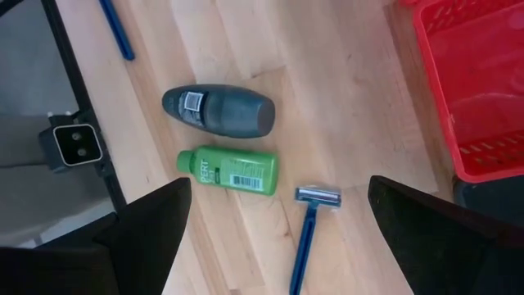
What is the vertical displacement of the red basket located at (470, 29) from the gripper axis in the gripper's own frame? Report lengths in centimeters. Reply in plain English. From the hand camera's perspective, the red basket located at (470, 29) is offset from the gripper centerline by 6.7 cm up.
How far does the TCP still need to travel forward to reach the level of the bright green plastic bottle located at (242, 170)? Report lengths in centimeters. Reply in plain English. Ignoring sideways offset, the bright green plastic bottle located at (242, 170) is ahead of the fingertips along the approach axis by 12.0 cm.
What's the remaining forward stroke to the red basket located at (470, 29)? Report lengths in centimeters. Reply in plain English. For the fingertips to be even with the red basket located at (470, 29), the arm must advance 11.6 cm.
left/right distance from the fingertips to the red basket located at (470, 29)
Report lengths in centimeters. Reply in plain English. In the left-right direction, the red basket located at (470, 29) is displaced from the claw by 14.4 cm to the right.
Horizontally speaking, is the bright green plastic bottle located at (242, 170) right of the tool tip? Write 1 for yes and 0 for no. 0
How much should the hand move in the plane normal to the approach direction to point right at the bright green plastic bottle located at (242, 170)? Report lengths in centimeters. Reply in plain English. The in-plane displacement from the gripper axis to the bright green plastic bottle located at (242, 170) amounts to 2.6 cm to the left and 4.8 cm down.
